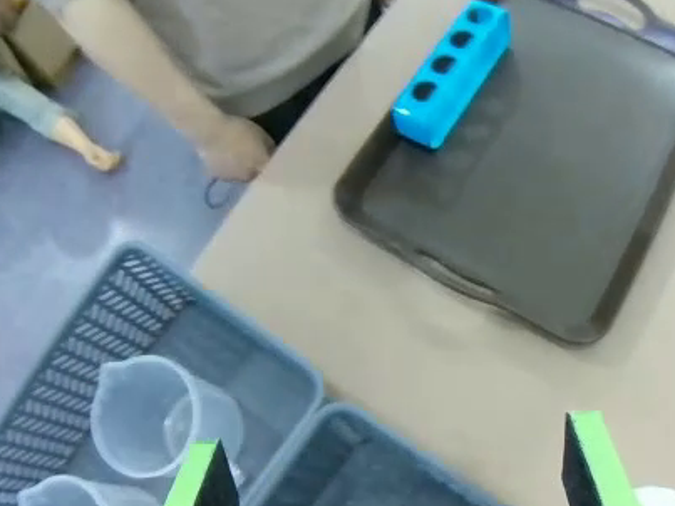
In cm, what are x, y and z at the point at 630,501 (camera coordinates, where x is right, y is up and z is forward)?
(6.0, -5.0, 10.7)

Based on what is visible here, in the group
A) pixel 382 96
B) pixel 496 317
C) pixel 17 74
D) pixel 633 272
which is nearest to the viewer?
pixel 633 272

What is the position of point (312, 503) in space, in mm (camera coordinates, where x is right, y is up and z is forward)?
(-22, -216, 497)

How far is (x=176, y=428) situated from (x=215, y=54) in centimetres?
41.5

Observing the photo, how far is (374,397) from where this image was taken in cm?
53.2

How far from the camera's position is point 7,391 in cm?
167.3

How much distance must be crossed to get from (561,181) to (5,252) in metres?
1.886

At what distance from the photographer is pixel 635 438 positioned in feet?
1.532

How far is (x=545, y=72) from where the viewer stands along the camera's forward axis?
2.028ft

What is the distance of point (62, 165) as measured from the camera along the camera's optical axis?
1.955m

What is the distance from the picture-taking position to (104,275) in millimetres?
490

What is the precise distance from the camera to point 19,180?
6.520 ft

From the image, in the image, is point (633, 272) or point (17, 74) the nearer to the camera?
point (633, 272)

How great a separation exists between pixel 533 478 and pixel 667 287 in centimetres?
21.6

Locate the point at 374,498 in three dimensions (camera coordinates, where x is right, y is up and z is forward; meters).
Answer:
(0.031, -0.209, 0.491)

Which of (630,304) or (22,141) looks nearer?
(630,304)

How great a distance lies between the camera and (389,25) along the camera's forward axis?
691 millimetres

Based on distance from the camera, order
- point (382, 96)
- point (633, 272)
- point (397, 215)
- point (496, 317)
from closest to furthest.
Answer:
point (633, 272) → point (496, 317) → point (397, 215) → point (382, 96)

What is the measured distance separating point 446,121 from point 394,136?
0.056 m

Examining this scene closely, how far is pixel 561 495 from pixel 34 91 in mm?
2065

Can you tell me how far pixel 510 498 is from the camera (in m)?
0.473

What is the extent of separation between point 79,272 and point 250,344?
1400 mm
